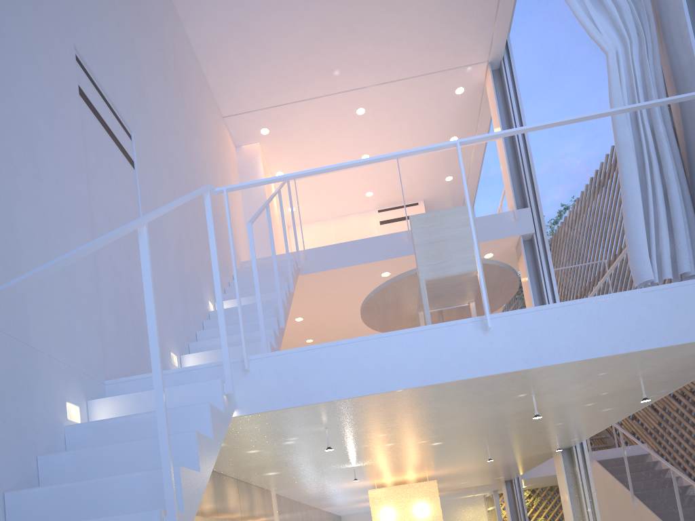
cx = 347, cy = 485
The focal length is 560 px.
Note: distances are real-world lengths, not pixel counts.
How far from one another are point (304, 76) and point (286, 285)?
62.3 inches

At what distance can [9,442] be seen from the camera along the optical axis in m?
1.16

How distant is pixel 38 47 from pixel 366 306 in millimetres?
1201

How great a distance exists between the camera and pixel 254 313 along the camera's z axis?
2559mm

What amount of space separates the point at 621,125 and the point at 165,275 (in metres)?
1.63

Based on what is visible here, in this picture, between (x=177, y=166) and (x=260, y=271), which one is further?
(x=260, y=271)

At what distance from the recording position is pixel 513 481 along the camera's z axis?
200 inches

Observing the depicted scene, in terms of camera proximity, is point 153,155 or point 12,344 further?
point 153,155

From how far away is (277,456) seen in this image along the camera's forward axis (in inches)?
88.3

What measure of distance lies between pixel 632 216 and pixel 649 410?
3.97m

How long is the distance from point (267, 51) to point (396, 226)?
1.88 metres

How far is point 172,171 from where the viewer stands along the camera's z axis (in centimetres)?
248

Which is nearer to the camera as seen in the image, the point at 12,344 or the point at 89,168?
the point at 12,344

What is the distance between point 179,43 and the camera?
2896mm

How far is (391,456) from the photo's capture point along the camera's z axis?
2.67 m

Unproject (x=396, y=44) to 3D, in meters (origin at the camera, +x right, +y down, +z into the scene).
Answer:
(0.29, -2.62, 3.32)

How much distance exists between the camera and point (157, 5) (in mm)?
2622

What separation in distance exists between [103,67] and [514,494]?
425 centimetres

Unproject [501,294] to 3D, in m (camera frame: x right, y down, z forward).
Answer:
(0.60, -0.74, 2.17)

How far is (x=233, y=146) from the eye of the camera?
3894 mm

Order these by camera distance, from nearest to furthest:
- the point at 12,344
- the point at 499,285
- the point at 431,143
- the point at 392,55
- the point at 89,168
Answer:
the point at 12,344
the point at 89,168
the point at 499,285
the point at 392,55
the point at 431,143

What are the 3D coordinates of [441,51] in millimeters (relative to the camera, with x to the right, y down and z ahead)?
(574, -2649, 3409)

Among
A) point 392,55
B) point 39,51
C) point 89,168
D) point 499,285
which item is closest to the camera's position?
point 39,51
